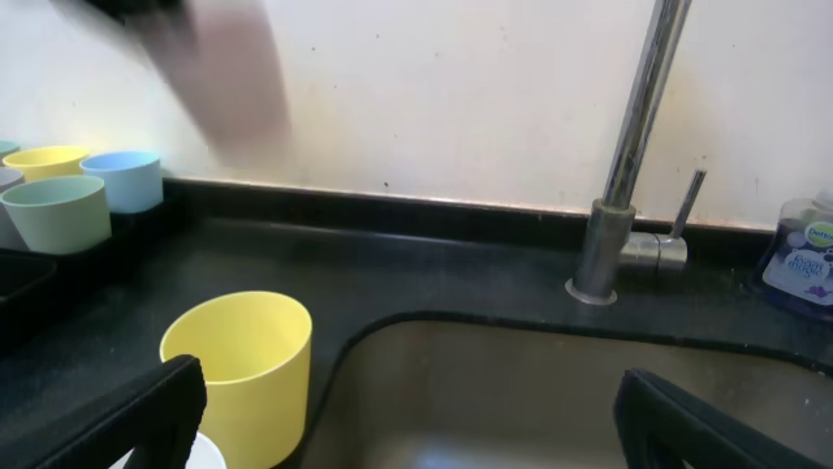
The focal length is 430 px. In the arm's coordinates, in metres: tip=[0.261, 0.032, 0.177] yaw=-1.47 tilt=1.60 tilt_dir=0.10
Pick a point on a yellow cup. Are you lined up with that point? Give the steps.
Yellow cup: pixel (241, 358)
Going straight down, the gripper lands: below the picture
Gap right in the picture ≈ -0.108 m
Gap up in the picture ≈ 0.125 m
Picture right, in the arm's axes = (cos(yaw), sin(yaw)) = (cos(-1.47), sin(-1.47)) = (0.101, -0.995)
Picture up, in the arm's axes = (-sin(yaw), cos(yaw)) = (0.995, 0.101)
Move = gap right * picture right + gap up * picture up = -0.108 * (0.101, -0.995) + 0.125 * (0.995, 0.101) = (0.113, 0.120) m
Goal = tip + move = (0.261, 0.032) + (0.113, 0.120) = (0.374, 0.152) m
Length of the move = sqrt(0.113^2 + 0.120^2) = 0.165 m
Lined up (within 0.02 m)? 0.165 >= 0.02, so no
